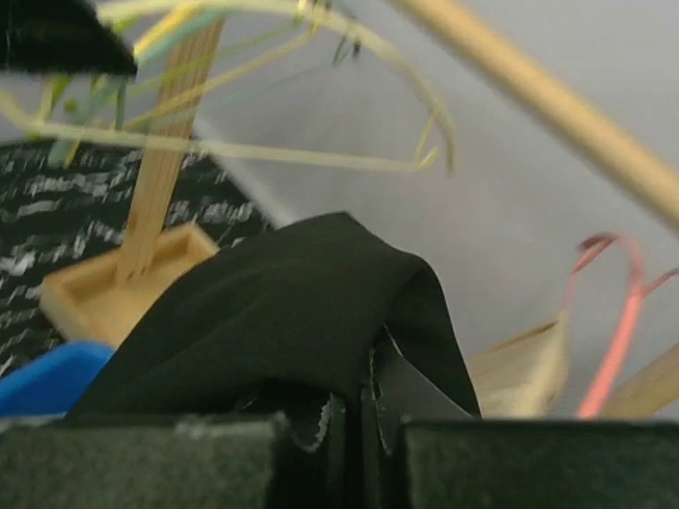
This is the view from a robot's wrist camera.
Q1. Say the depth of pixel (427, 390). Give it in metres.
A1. About 0.088 m

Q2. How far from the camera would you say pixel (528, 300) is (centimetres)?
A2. About 77.8 cm

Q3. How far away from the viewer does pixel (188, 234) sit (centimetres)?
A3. About 85.9 cm

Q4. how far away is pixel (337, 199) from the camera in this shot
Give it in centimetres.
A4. About 95.6 cm

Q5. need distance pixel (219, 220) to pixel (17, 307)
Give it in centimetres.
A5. About 35.1 cm

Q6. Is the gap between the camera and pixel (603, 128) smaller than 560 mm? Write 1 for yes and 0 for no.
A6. 1

